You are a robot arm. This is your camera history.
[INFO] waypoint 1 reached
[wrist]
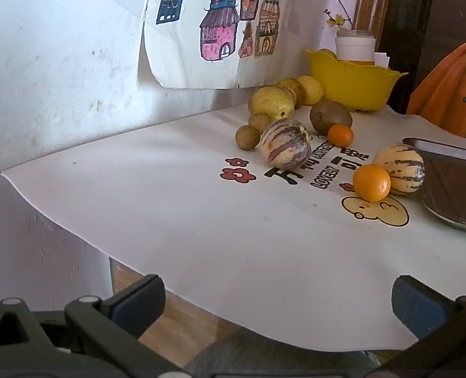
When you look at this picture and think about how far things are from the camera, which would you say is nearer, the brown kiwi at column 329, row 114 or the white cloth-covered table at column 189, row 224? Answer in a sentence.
Of the brown kiwi at column 329, row 114 and the white cloth-covered table at column 189, row 224, the camera is closer to the white cloth-covered table.
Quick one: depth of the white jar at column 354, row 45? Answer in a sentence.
Relative to the camera, the white jar at column 354, row 45 sits at a depth of 63.0 centimeters.
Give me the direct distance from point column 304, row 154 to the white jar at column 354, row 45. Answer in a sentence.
The actual distance between point column 304, row 154 and the white jar at column 354, row 45 is close to 43.5 centimeters.
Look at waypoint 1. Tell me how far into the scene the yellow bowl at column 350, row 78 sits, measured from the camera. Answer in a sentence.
The estimated depth of the yellow bowl at column 350, row 78 from the camera is 62.3 centimeters.
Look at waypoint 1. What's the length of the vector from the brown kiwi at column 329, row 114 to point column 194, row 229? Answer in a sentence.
Measured in 3D, the distance from the brown kiwi at column 329, row 114 to point column 194, row 229 is 30.0 centimeters.
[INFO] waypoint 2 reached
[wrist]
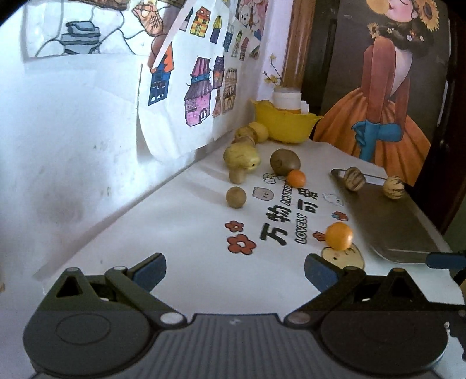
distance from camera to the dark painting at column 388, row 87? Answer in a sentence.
The depth of the dark painting at column 388, row 87 is 69.2 centimeters.
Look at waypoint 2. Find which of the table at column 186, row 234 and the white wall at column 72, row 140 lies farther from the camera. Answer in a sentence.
Comparing how far the table at column 186, row 234 and the white wall at column 72, row 140 are from the camera, the farther is the table.
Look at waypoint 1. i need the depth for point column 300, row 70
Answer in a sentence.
The distance between the camera and point column 300, row 70 comes out to 74.0 centimeters.
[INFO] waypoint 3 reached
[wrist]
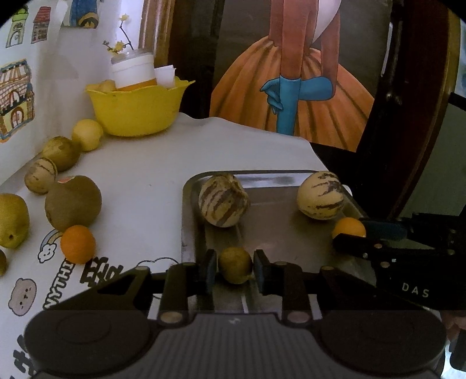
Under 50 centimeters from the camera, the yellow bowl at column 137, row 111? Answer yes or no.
yes
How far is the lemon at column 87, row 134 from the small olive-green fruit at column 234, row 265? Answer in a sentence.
The small olive-green fruit at column 234, row 265 lies at a distance from the lemon at column 87, row 134 of about 31.5 centimeters.
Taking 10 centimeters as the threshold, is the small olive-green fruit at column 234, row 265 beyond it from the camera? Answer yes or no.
yes
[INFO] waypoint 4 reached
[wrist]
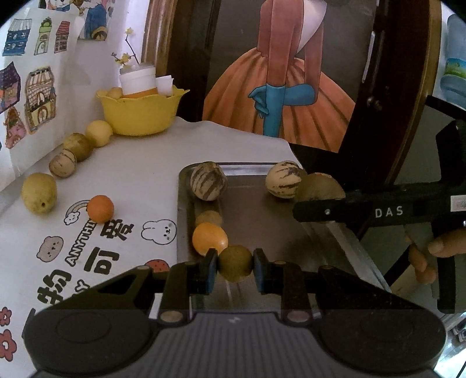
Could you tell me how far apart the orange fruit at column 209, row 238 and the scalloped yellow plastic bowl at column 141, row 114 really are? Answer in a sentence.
The 3D distance between the orange fruit at column 209, row 238 and the scalloped yellow plastic bowl at column 141, row 114 comes to 32.0 centimeters.
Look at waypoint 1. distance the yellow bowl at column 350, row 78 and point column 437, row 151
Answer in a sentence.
The yellow bowl at column 350, row 78 and point column 437, row 151 are 22.3 centimeters apart.
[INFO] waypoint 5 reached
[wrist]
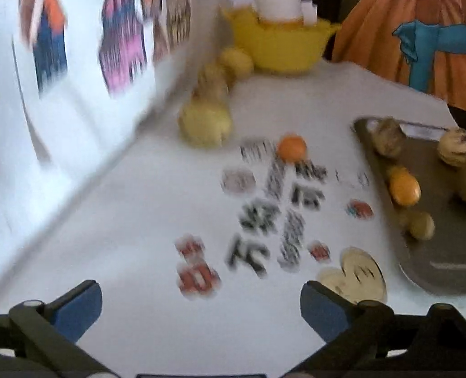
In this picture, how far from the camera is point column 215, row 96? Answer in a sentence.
Measured from the camera, point column 215, row 96 is 43.0 centimeters away.
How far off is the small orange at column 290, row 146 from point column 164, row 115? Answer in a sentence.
Measured in 3D, the distance from point column 164, row 115 to the small orange at column 290, row 146 is 17.7 centimeters.
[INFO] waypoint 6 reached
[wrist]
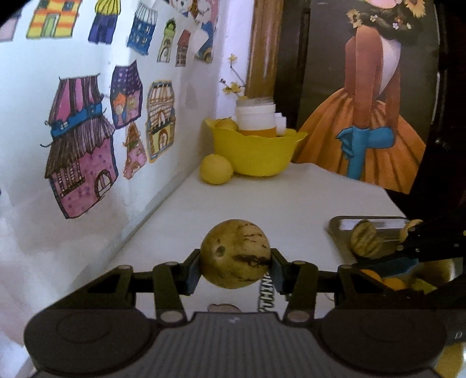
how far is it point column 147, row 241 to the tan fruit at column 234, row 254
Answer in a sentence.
The tan fruit at column 234, row 254 lies at a distance from point column 147, row 241 of about 15.6 centimeters.
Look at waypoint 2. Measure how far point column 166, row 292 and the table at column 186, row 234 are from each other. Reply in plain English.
Straight-line distance, point column 166, row 292 to the table at column 186, row 234: 7.6 centimeters.
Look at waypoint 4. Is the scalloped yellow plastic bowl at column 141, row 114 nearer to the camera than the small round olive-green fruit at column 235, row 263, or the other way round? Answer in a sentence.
Of the scalloped yellow plastic bowl at column 141, row 114 and the small round olive-green fruit at column 235, row 263, the one nearer the lens is the small round olive-green fruit.
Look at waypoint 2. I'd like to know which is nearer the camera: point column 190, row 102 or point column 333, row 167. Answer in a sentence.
Weighing point column 190, row 102 against point column 333, row 167 for camera distance, the nearer is point column 190, row 102.
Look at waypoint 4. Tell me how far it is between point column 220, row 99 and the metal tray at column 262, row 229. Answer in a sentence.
Taking depth into account, point column 220, row 99 and the metal tray at column 262, row 229 are 63.9 centimeters apart.
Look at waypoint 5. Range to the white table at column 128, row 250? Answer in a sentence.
The camera sees the white table at column 128, row 250 at a depth of 25.9 centimeters.
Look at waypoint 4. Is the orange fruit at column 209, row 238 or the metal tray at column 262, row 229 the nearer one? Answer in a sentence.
For the orange fruit at column 209, row 238 versus the metal tray at column 262, row 229, closer to the camera is the orange fruit.
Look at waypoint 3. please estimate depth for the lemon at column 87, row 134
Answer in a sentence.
Judging by eye, the lemon at column 87, row 134 is 27.9 centimeters from the camera.
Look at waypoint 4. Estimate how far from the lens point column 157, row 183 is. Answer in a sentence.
Judging by eye, point column 157, row 183 is 30.1 centimeters from the camera.
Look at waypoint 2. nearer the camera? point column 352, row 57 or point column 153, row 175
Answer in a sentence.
Point column 352, row 57 and point column 153, row 175 differ in depth, and the closer of them is point column 153, row 175.
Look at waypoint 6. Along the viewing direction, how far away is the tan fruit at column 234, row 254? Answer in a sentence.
The tan fruit at column 234, row 254 sits 12.9 centimeters from the camera.
